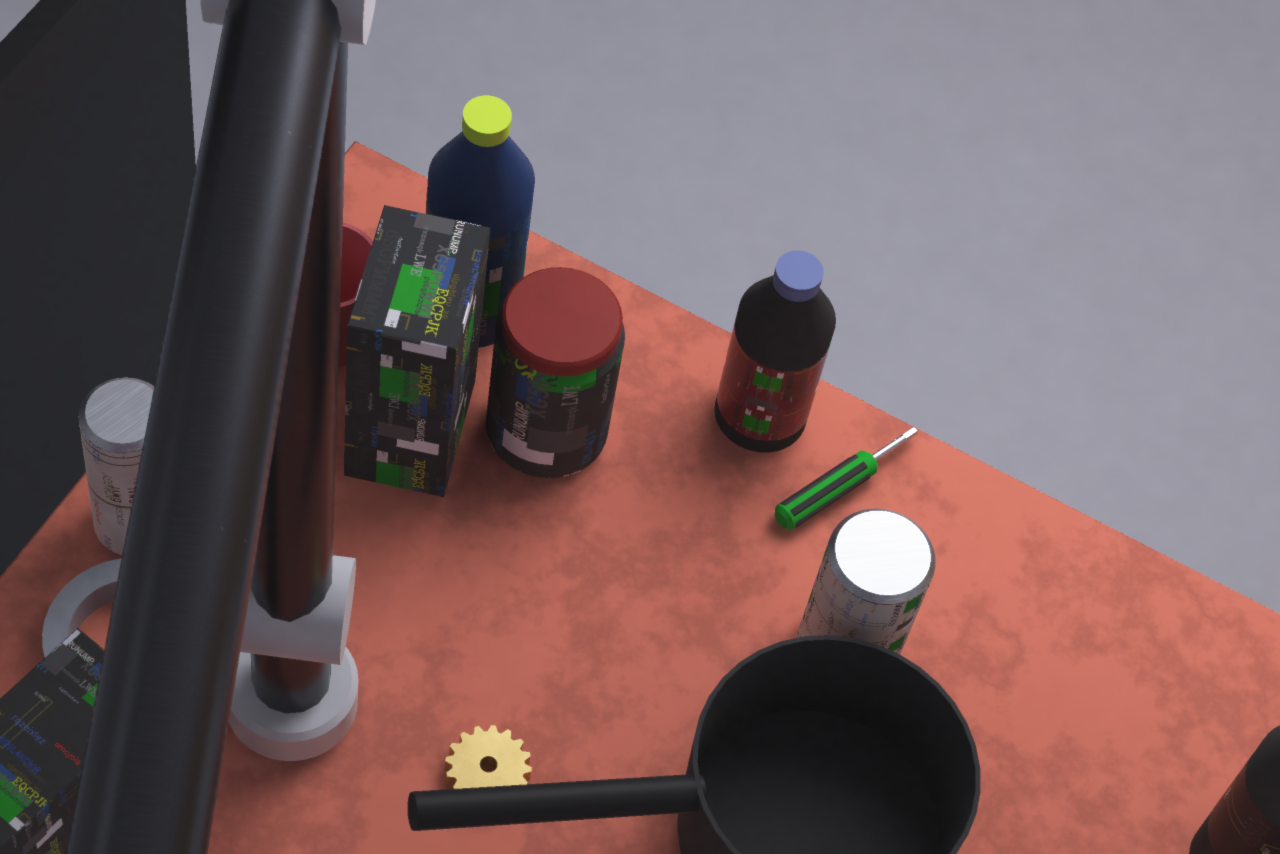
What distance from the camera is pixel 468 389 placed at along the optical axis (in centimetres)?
168.6

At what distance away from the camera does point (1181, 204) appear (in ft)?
8.99

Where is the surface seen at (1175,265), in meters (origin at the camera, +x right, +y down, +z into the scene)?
(0.560, -0.169, 2.696)

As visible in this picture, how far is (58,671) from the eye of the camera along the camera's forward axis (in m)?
1.34

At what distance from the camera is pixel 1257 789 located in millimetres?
1486

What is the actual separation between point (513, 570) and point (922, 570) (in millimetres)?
274

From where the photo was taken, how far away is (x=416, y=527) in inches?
65.54

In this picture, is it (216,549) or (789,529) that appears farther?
(789,529)

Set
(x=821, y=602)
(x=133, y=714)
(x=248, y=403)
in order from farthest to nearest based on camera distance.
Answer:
1. (x=821, y=602)
2. (x=248, y=403)
3. (x=133, y=714)

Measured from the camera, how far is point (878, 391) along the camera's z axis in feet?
8.43

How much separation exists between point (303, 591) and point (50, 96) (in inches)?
18.11

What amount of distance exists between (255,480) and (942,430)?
167.1 centimetres

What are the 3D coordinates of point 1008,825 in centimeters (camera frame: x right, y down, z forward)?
(22.8, 24.7, 159.7)

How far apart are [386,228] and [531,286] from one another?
10.0 centimetres

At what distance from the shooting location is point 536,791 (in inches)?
57.19

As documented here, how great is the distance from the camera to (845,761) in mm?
1604
